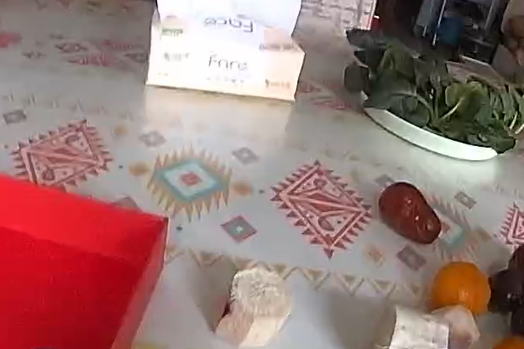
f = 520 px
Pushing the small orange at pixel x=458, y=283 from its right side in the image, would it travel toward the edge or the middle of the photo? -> the middle
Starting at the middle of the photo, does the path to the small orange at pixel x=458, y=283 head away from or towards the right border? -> towards
